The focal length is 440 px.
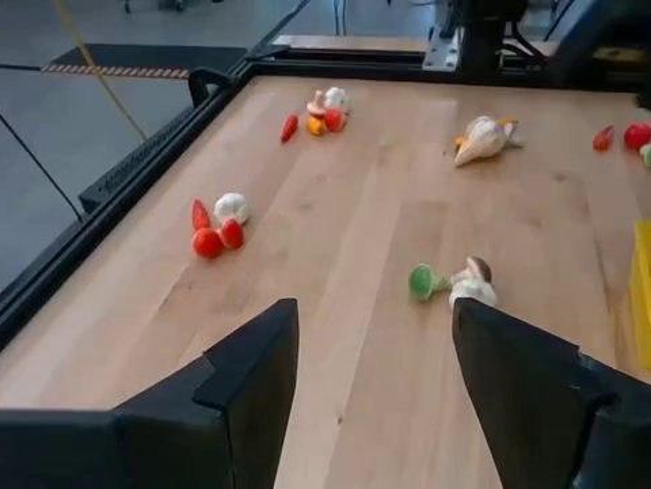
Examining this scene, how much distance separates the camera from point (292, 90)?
27.62 inches

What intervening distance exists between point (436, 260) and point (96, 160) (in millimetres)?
2458

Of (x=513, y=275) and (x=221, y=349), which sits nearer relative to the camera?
(x=221, y=349)

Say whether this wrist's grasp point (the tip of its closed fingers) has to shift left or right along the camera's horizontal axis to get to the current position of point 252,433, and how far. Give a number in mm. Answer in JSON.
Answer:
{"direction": "left", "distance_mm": 24}

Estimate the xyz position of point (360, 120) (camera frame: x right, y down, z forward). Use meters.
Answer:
(0.049, -0.173, 0.613)

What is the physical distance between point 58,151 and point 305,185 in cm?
255.2

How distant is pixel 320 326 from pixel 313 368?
39 mm

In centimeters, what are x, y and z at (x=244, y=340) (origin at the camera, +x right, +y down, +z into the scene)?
(-1.5, 1.8, 8.1)

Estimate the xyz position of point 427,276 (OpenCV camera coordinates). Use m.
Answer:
(0.086, 0.027, 0.366)

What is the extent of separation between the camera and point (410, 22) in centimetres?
339.1

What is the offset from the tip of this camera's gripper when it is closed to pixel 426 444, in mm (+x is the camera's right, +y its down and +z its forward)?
(55, 114, 181)

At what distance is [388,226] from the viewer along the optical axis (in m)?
0.45

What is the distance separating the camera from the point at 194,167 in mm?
566

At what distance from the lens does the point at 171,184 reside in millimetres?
545

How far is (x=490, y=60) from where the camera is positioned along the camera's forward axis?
2.084ft

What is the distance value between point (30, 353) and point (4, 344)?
0.03 meters

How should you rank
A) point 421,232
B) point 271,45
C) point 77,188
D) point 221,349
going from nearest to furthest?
point 221,349, point 421,232, point 271,45, point 77,188

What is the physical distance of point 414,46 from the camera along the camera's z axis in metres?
0.75

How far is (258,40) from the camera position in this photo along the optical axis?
351.5 cm

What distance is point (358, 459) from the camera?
0.943 feet

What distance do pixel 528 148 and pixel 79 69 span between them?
3.77 meters

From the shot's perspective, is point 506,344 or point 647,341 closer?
point 506,344

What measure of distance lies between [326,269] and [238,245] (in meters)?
0.10

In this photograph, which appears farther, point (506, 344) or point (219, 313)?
point (219, 313)

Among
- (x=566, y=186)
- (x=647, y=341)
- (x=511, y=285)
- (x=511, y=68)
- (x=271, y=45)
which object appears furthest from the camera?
(x=271, y=45)

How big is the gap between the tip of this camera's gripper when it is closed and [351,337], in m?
0.26

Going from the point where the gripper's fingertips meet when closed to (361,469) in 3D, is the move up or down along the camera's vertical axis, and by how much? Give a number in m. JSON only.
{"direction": "down", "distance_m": 0.126}
